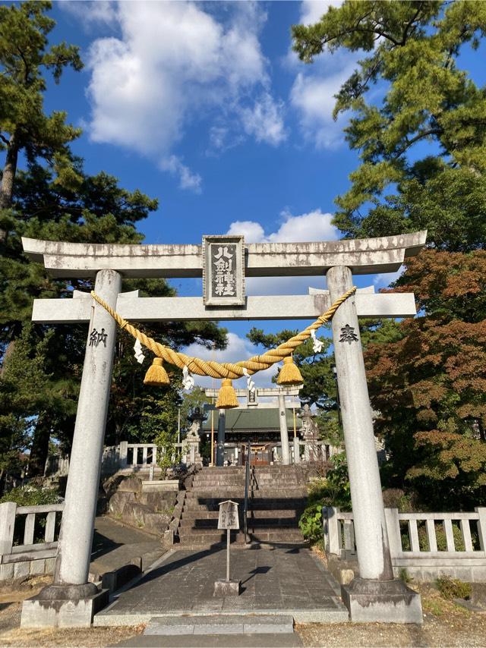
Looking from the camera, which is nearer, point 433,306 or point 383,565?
point 383,565

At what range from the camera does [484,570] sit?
21.0 feet

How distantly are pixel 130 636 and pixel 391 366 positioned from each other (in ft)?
21.7

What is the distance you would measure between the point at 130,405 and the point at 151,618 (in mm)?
12908

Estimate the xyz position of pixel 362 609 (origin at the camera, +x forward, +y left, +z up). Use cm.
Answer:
(491, -153, -365)

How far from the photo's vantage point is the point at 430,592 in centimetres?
606

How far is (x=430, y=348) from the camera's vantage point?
7723mm

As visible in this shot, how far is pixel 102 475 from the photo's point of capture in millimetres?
14852

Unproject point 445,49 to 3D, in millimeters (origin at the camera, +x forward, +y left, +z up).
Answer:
(13906, -7321, 9931)

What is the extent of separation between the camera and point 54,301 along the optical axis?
6547 mm

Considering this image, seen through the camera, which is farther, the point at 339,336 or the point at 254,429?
the point at 254,429

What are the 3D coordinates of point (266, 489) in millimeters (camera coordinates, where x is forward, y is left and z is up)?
(13445, -837, -5777)

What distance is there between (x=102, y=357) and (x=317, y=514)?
7245mm

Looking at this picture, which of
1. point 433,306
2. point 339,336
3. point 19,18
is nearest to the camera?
point 339,336

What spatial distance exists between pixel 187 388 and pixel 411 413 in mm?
5942

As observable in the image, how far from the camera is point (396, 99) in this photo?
13797 mm

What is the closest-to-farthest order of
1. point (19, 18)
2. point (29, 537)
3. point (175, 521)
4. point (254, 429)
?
point (29, 537), point (175, 521), point (19, 18), point (254, 429)

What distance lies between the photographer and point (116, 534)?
35.8 feet

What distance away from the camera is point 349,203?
14.2 m

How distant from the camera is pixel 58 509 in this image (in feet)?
24.7

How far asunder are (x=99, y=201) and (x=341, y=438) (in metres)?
14.1

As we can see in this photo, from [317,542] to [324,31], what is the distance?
58.6 ft

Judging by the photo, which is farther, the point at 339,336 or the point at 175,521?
the point at 175,521
